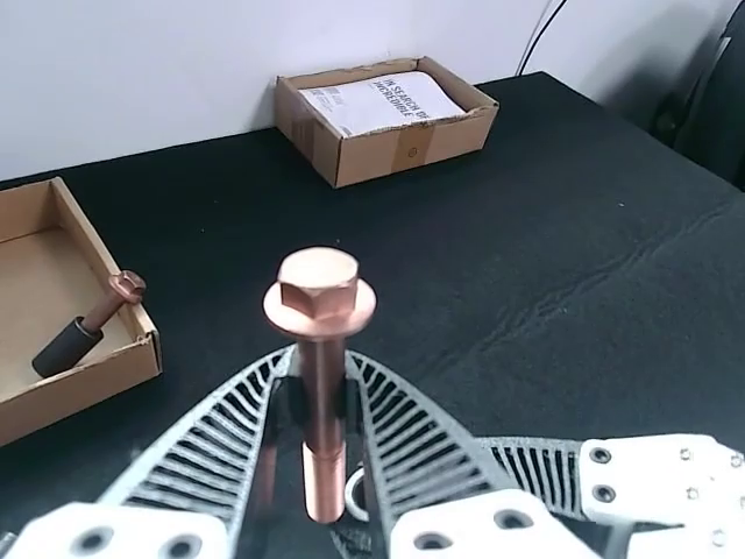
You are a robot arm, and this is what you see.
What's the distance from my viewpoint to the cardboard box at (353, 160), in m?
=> 0.440
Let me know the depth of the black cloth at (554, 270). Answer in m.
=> 0.428
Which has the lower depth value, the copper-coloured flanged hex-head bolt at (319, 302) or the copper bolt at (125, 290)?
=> copper-coloured flanged hex-head bolt
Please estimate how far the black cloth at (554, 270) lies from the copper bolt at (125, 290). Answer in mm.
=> 317
